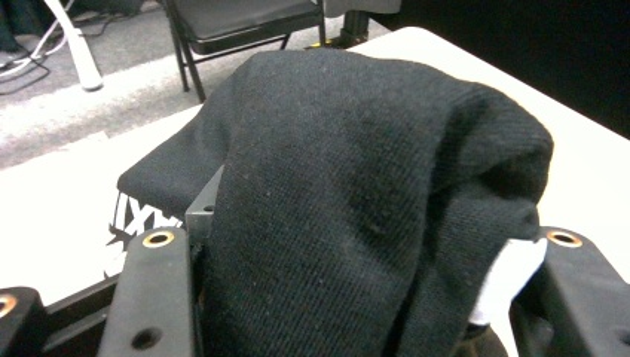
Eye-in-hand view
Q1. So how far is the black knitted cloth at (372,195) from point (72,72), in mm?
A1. Just about 1858 millimeters.

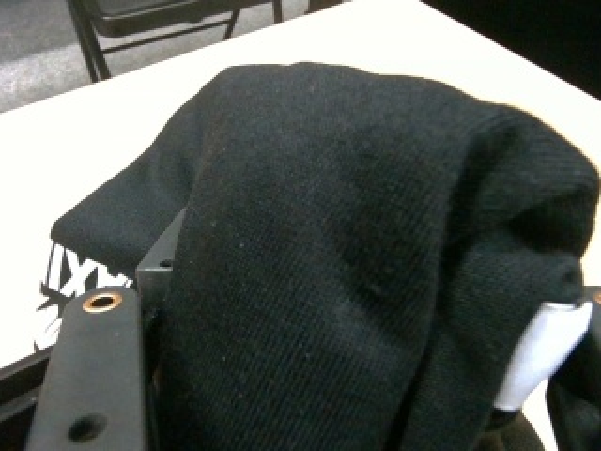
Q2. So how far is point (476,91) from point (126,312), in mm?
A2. Just about 336 millimeters.

